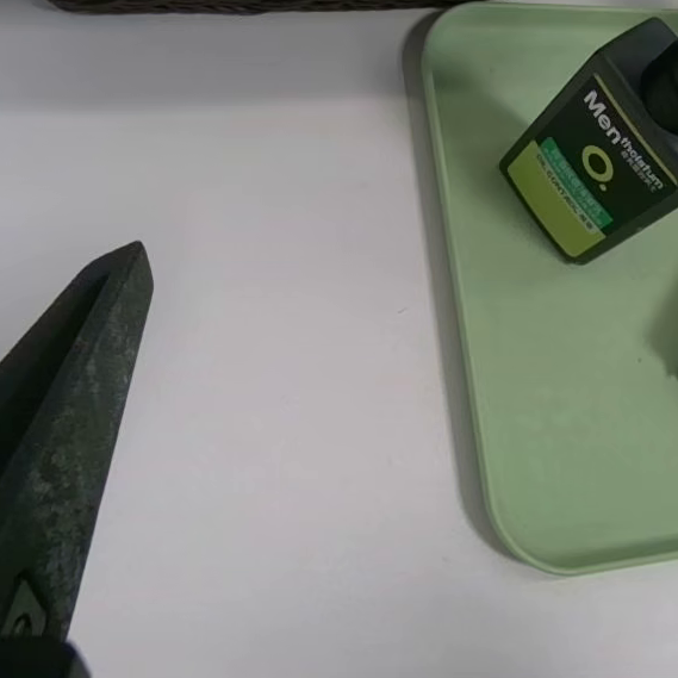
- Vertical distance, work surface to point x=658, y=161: 9.4 centimeters
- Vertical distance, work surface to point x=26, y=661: 24.9 centimeters
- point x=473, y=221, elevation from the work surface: 0.0 centimeters
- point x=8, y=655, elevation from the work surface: 24.9 centimeters
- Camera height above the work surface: 31.7 centimeters
